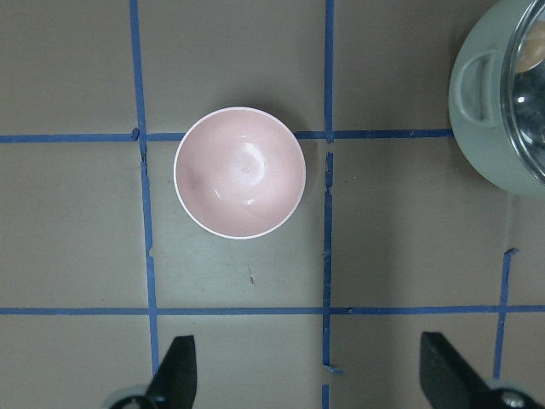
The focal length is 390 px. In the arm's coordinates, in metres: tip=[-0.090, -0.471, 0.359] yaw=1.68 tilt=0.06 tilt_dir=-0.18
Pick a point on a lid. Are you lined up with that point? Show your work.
Lid: at (529, 55)
Spot straight below the gripper: (289, 215)
Offset right in the image ≈ 0.260 m
Offset up in the image ≈ 0.172 m
Image right, in the arm's axes = (cos(yaw), sin(yaw)) = (cos(1.68), sin(1.68)) = (-0.109, 0.994)
Image up, in the arm's axes = (-sin(yaw), cos(yaw)) = (-0.994, -0.109)
Move = offset right × image right + offset up × image up = 0.260 × (-0.109, 0.994) + 0.172 × (-0.994, -0.109) = (-0.199, 0.240) m
New position = tip + move = (-0.090, -0.471) + (-0.199, 0.240) = (-0.289, -0.231) m
Distance to move = √((-0.199)² + 0.240²) = 0.312 m
Lined up (within 0.02 m)? 0.312 ≥ 0.02, so no
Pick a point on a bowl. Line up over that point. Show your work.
Bowl: at (241, 174)
Spot straight below the gripper: (289, 215)
Offset right in the image ≈ -0.061 m
Offset up in the image ≈ 0.043 m
Image right, in the arm's axes = (cos(yaw), sin(yaw)) = (cos(1.68), sin(1.68)) = (-0.109, 0.994)
Image up, in the arm's axes = (-sin(yaw), cos(yaw)) = (-0.994, -0.109)
Move = offset right × image right + offset up × image up = -0.061 × (-0.109, 0.994) + 0.043 × (-0.994, -0.109) = (-0.036, -0.065) m
New position = tip + move = (-0.090, -0.471) + (-0.036, -0.065) = (-0.126, -0.536) m
Distance to move = √((-0.036)² + (-0.065)²) = 0.074 m
Already lined up (within 0.02 m)? 0.074 ≥ 0.02, so no
